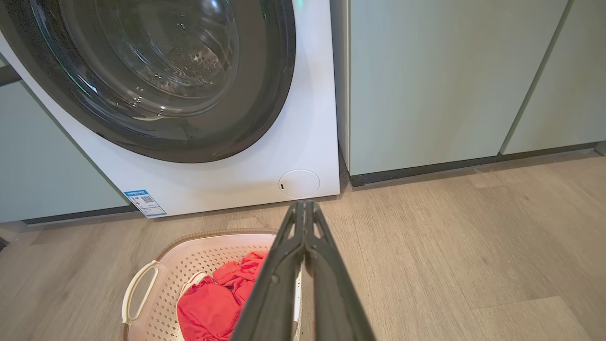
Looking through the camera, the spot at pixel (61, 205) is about 27 in away.
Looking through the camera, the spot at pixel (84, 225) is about 31 in away.
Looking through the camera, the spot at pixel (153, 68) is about 18 in away.
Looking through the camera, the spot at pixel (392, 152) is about 24 in away.
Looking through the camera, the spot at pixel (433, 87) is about 20 in away.
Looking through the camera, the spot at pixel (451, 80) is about 19 in away.
